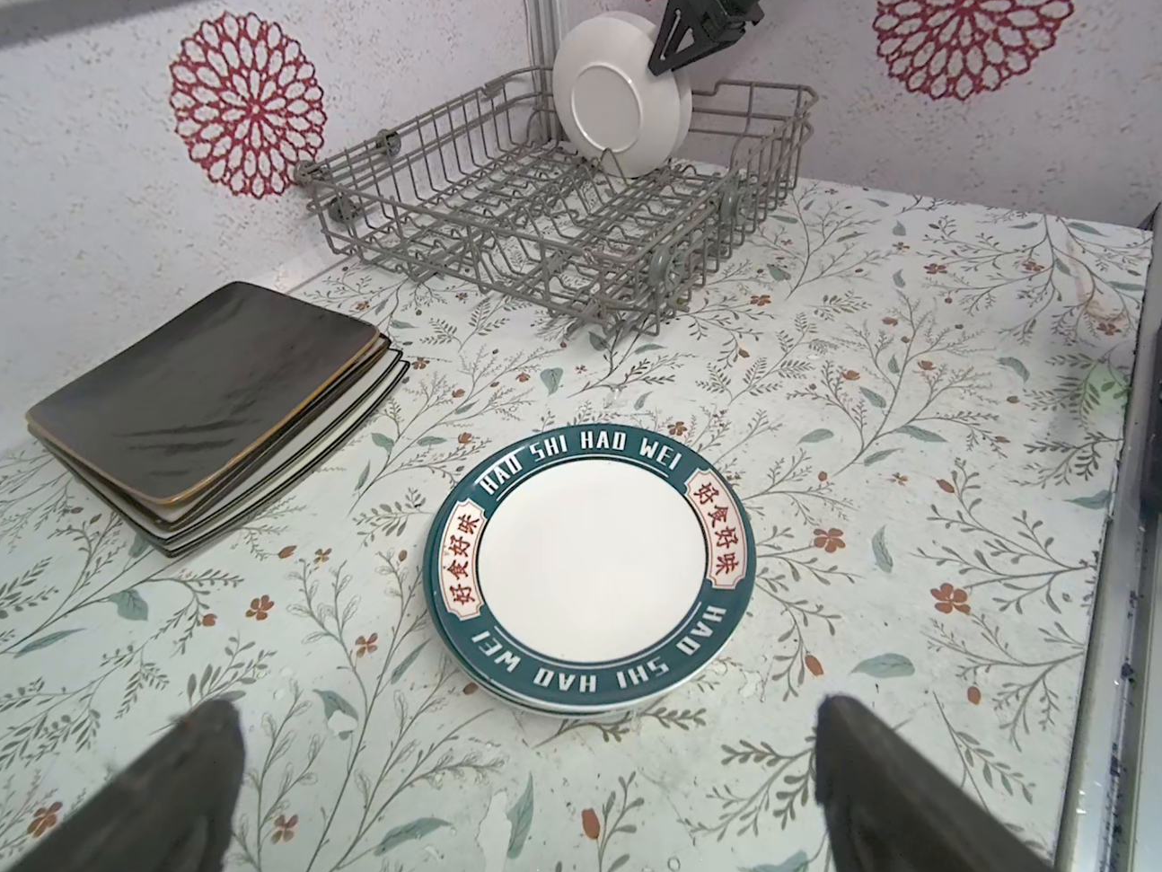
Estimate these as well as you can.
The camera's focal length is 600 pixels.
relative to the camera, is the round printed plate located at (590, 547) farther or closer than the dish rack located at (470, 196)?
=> Closer
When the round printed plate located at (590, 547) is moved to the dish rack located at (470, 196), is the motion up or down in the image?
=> Up
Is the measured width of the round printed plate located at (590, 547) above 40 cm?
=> Nope
